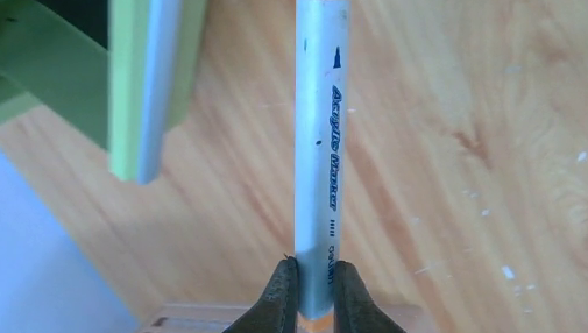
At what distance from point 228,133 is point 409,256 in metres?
0.133

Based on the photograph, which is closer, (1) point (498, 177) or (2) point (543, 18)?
(2) point (543, 18)

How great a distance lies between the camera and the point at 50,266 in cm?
56.9

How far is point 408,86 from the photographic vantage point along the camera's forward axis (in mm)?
227

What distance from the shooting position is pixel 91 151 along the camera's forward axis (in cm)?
43.5

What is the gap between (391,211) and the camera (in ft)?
0.900

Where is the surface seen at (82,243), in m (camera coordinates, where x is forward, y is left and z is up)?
(0.573, 0.237, -0.088)

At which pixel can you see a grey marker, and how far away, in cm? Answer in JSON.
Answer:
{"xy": [323, 134], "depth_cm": 11.9}

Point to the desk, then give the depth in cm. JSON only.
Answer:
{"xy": [578, 157], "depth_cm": 19.8}

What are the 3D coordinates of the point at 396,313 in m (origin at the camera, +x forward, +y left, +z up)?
(0.311, -0.065, -0.094)

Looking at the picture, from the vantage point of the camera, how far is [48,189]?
538 millimetres

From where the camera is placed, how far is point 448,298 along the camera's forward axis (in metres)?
0.285

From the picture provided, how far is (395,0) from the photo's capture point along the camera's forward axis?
0.688 ft

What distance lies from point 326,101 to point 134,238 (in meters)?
0.411

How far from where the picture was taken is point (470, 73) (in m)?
0.207

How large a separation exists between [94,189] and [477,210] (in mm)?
359

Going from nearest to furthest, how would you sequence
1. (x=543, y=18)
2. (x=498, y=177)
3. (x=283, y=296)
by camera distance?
(x=283, y=296) < (x=543, y=18) < (x=498, y=177)

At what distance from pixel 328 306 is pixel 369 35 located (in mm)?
153

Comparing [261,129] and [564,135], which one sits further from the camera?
[261,129]
